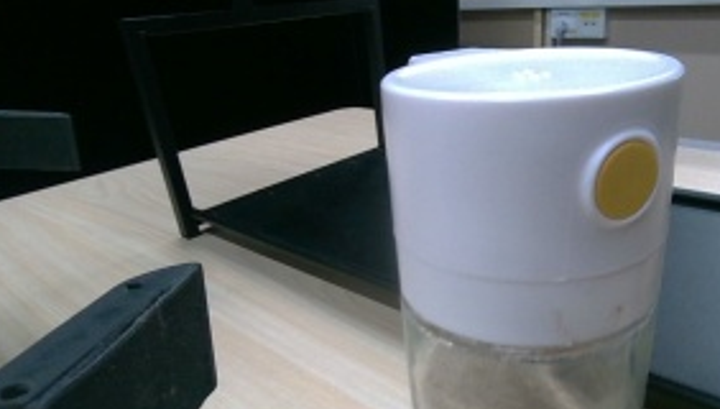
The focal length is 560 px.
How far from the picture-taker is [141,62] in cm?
37.0

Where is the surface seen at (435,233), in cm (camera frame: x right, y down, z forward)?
(1.6, 0.6, 11.3)

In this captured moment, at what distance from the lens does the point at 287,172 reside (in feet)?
1.76

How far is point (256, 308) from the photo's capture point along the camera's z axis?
30.9 centimetres

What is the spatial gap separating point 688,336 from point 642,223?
16.1 cm

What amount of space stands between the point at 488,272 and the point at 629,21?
1626 millimetres

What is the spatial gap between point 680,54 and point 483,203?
1616mm

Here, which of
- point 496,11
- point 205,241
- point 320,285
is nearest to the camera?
point 320,285

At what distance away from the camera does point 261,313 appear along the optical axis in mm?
302

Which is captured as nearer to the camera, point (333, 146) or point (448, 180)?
point (448, 180)

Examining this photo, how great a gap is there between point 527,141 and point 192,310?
0.06 metres

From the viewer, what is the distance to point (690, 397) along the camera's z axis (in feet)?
0.59

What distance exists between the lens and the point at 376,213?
1.266 feet

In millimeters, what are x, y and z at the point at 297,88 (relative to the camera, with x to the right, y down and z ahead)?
(-105, -201, 1004)

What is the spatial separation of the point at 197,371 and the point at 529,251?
0.205 ft

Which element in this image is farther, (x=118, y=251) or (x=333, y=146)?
(x=333, y=146)

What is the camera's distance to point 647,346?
126 millimetres

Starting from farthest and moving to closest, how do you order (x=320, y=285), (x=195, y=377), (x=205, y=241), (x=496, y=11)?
(x=496, y=11)
(x=205, y=241)
(x=320, y=285)
(x=195, y=377)

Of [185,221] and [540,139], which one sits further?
[185,221]

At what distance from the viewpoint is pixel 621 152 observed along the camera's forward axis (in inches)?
3.88

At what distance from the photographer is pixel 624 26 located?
1493 millimetres

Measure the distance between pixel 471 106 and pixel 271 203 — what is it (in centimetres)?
34.4

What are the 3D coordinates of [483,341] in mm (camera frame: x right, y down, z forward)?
(27, 29, 116)
